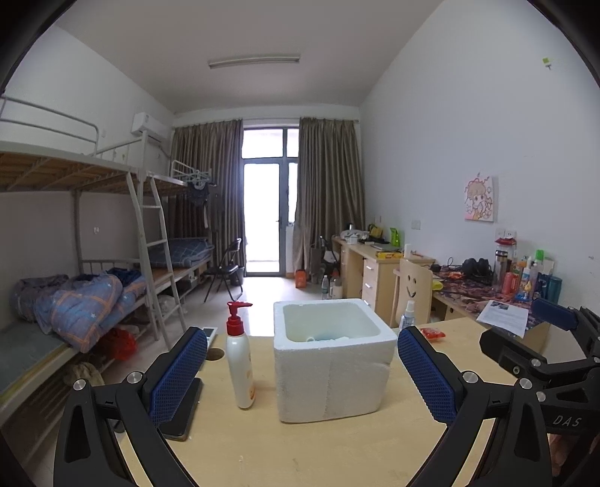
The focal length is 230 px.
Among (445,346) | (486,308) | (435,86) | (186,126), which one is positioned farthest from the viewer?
(186,126)

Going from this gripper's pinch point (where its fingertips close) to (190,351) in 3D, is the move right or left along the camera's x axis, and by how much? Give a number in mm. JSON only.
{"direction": "left", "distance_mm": 50}

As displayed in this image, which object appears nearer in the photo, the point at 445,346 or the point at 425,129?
the point at 445,346

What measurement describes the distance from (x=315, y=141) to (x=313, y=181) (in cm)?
70.2

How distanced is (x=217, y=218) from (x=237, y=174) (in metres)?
0.796

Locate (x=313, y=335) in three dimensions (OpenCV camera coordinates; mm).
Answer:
(24, 149, 448)

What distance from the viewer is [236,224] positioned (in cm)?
362.9

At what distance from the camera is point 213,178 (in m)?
3.421

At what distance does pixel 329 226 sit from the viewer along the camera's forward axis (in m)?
3.692

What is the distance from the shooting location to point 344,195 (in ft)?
11.936

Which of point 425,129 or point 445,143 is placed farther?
point 425,129

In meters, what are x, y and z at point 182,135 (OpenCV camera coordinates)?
(-2.099, -2.207, 3.245)

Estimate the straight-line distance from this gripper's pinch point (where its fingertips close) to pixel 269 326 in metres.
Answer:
2.170

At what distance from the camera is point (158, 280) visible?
156.7cm

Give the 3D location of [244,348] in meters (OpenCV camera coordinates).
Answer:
(-0.088, 0.135, 0.331)

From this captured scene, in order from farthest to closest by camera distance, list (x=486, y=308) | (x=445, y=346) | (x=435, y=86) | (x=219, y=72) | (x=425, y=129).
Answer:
(x=219, y=72)
(x=425, y=129)
(x=435, y=86)
(x=486, y=308)
(x=445, y=346)

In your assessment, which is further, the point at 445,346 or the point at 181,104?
the point at 181,104

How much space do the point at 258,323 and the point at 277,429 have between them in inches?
79.26

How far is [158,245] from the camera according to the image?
3.012m

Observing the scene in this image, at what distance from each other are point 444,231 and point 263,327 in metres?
1.858

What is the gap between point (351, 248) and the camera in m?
2.452

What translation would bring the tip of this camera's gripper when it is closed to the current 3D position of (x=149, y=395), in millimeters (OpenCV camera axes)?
(-53, 13, -73)

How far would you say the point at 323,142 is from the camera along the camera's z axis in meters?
3.452

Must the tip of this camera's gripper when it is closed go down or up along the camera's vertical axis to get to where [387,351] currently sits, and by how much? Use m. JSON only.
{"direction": "down", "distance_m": 0.096}

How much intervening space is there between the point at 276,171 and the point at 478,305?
3598mm

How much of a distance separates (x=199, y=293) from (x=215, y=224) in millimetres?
1127

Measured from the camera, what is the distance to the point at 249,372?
0.340m
